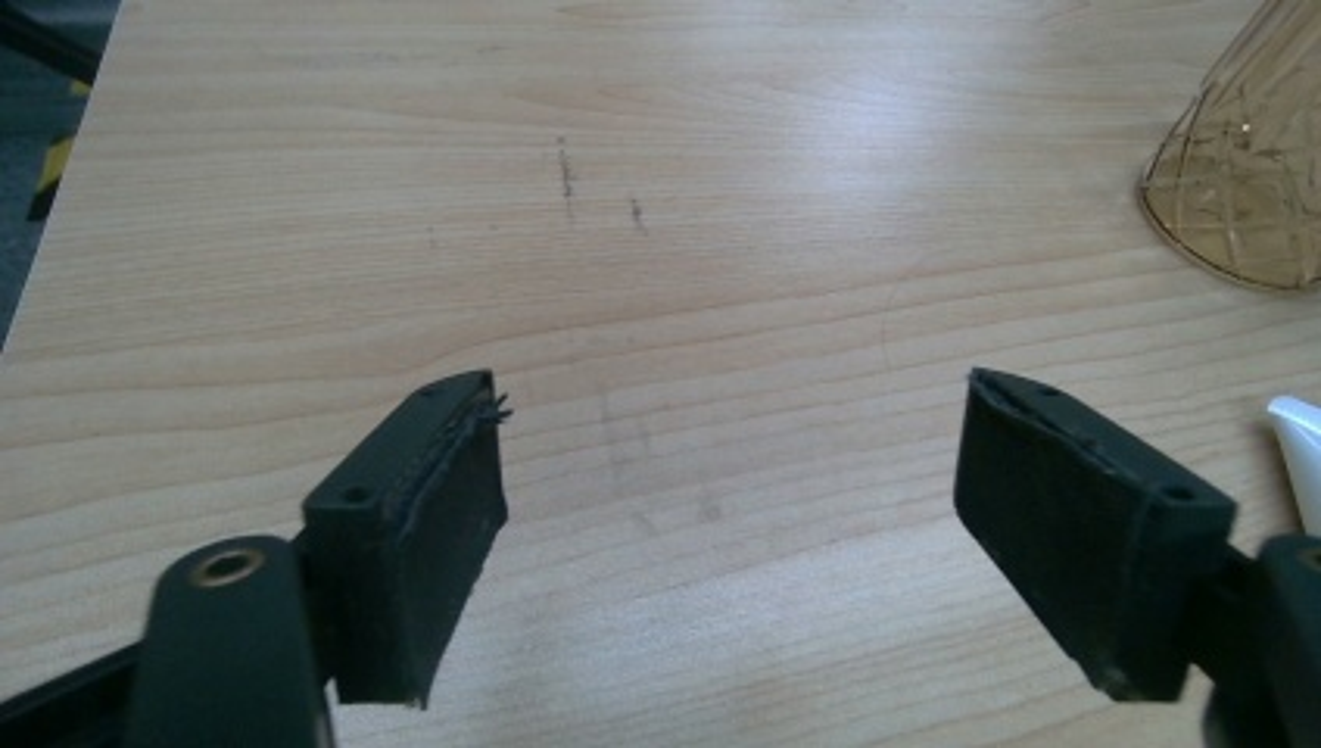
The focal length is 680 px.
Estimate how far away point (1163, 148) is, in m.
0.244
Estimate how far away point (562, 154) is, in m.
0.229
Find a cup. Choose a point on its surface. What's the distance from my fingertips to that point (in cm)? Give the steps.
Where the fingertips would meet: pixel (718, 419), depth ~ 11.4 cm
Cup: pixel (1244, 172), depth ~ 22.4 cm
Forward = object depth - fingertip depth = 22.4 - 11.4 = 11.0 cm
Right of the fingertips ~ 18.5 cm
Down from the fingertips ~ -7.5 cm
Straight-line distance = sqrt(forward**2 + right**2 + down**2) = sqrt(11.0**2 + 18.5**2 + (-7.5)**2) = 22.8 cm
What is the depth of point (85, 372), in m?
0.169
